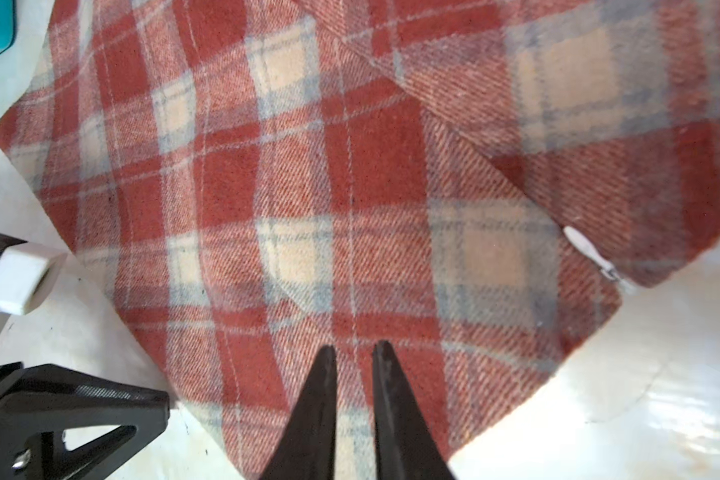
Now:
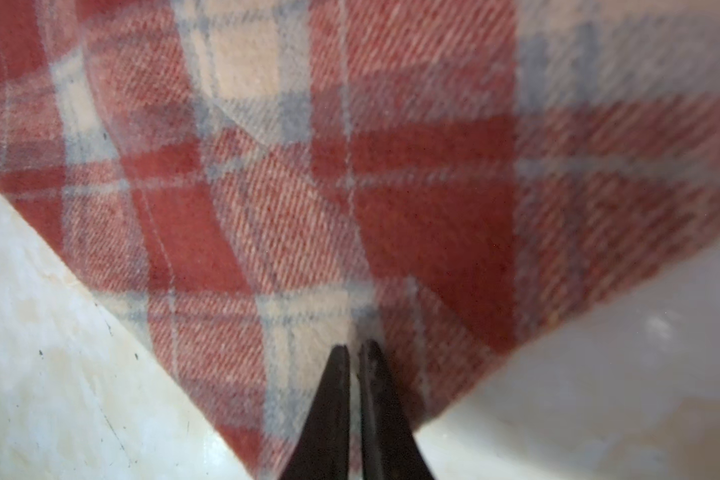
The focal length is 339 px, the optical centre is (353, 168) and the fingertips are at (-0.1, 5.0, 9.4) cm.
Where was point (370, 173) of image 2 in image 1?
[366, 337]
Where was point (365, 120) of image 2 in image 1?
[363, 307]
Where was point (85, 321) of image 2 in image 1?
[170, 422]
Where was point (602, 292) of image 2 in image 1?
[488, 420]
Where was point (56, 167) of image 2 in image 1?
[163, 307]
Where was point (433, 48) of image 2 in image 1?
[396, 276]
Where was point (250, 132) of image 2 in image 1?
[297, 302]
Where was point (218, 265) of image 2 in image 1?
[270, 389]
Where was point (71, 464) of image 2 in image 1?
out of view
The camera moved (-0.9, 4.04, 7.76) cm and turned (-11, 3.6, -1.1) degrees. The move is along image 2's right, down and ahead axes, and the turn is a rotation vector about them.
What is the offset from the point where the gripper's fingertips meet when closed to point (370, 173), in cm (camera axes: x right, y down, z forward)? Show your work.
Same point in image 1: (366, 337)
Lens distortion: small, but non-square pixels can throw off triangulation
Estimated depth ≈ 8.9 cm
Right of the camera = (x − centre x) × depth / focal length = (370 − 353) × 8.9 / 339 = 0.4 cm
Down from the camera = (y − centre y) × depth / focal length = (173 − 168) × 8.9 / 339 = 0.1 cm
Offset = (right, down, depth) − fingertips = (0.4, 0.1, 8.9) − (-0.1, 5.0, 9.4) = (0.5, -4.9, -0.5) cm
If I closed now, would that point be between the fingertips? no
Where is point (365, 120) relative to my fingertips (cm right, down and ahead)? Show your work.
Same point in image 1: (363, 307)
Lens distortion: small, but non-square pixels can throw off triangulation
Estimated depth ≈ 8.5 cm
Right of the camera = (x − centre x) × depth / focal length = (365 − 353) × 8.5 / 339 = 0.3 cm
Down from the camera = (y − centre y) × depth / focal length = (120 − 168) × 8.5 / 339 = -1.2 cm
Offset = (right, down, depth) − fingertips = (0.3, -1.2, 8.5) − (-0.1, 5.0, 9.4) = (0.4, -6.2, -0.9) cm
If I closed now, would that point be between the fingertips? no
